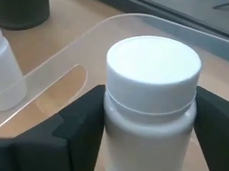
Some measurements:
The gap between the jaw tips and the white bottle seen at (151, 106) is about 3.4 centimetres.
